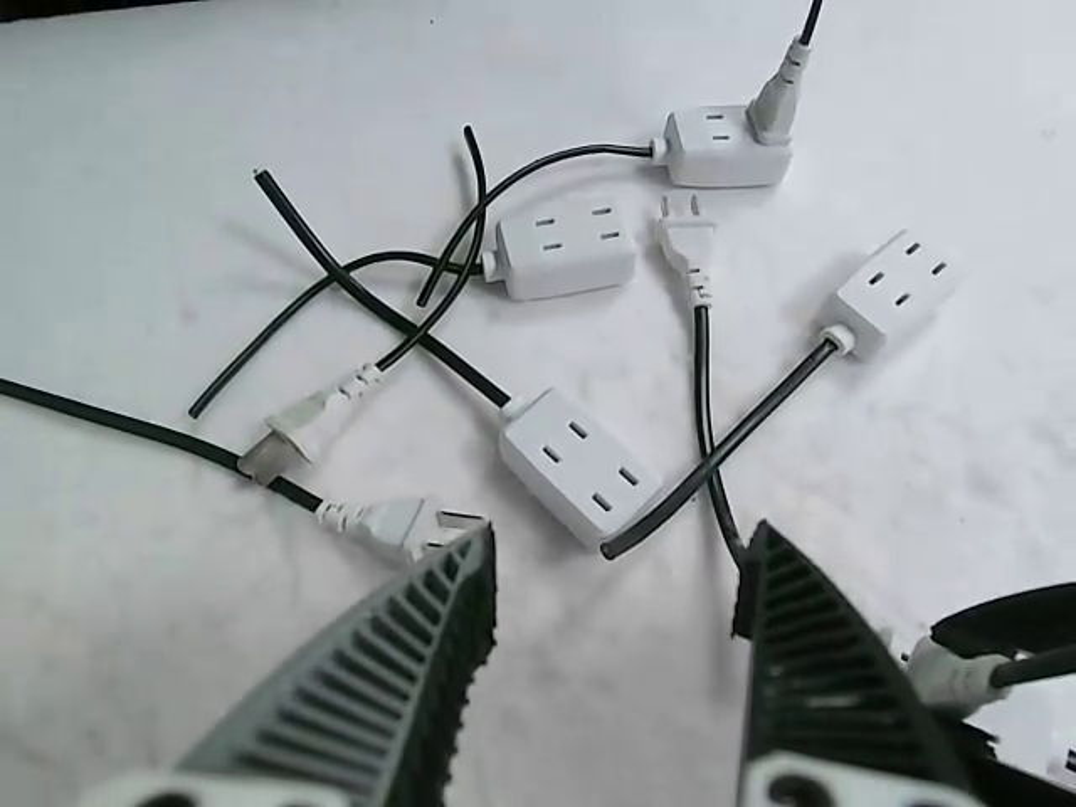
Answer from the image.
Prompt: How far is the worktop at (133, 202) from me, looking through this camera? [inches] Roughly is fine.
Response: Roughly 11 inches from the viewpoint.

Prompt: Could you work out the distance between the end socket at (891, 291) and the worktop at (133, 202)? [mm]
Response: My estimate is 255 millimeters.

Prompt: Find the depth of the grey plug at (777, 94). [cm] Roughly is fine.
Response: About 26 centimeters from the camera.

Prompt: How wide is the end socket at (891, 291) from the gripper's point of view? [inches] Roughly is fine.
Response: 1 inch, roughly.

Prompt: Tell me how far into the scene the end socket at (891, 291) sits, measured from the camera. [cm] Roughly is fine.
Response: About 24 centimeters.

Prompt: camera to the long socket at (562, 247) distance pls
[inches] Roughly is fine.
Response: The depth is 10 inches.

